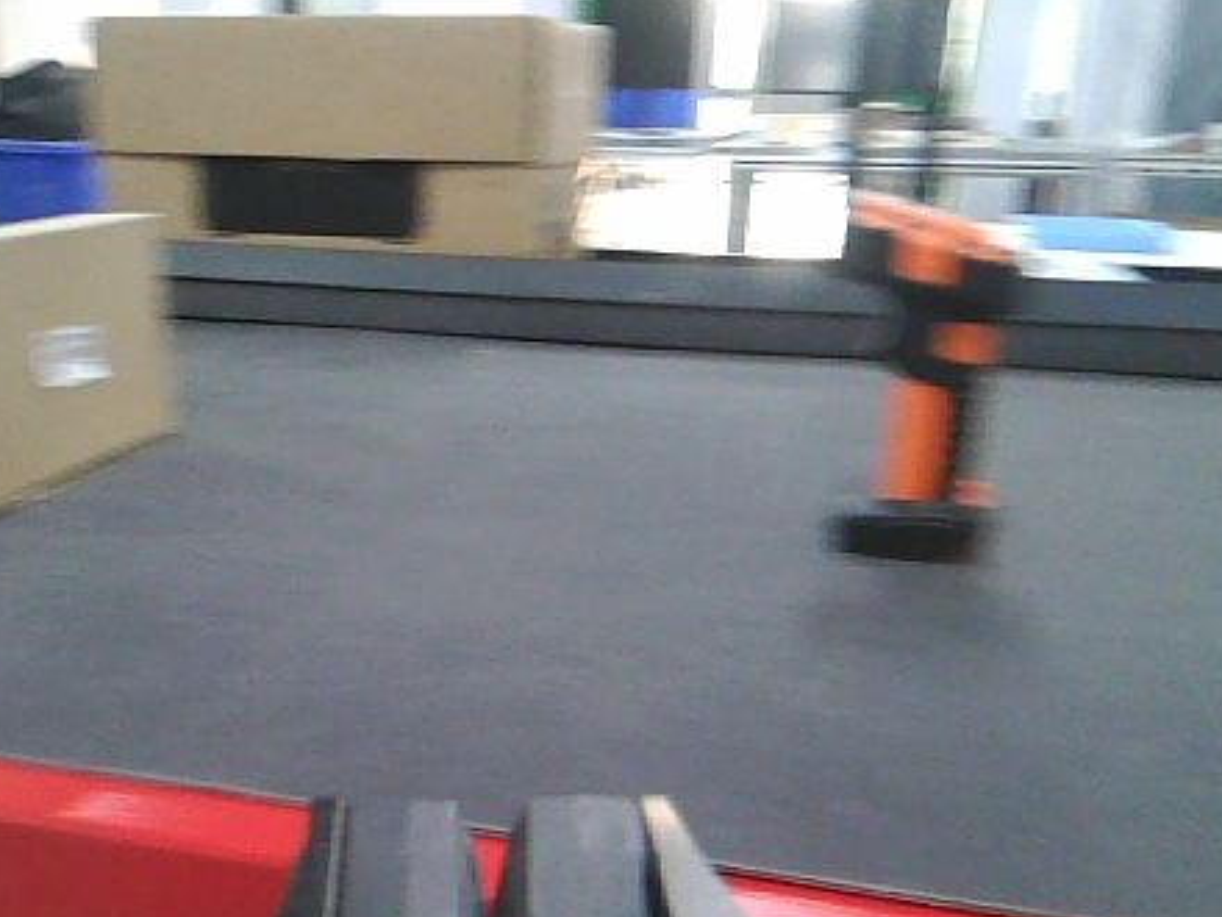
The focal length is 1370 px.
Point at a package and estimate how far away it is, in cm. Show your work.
Position in the image: (23, 370)
Endpoints: (6, 226), (42, 488)
Size in pixels = √((42 - 6)² + (488 - 226)²) = 264 px
Real size ≈ 14.9 cm
Distance = focal length × real size / size in pixels = 1370 × 14.9 / 264 = 77.3 cm
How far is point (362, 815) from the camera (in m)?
0.111
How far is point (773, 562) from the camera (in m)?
0.709
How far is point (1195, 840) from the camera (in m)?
0.448
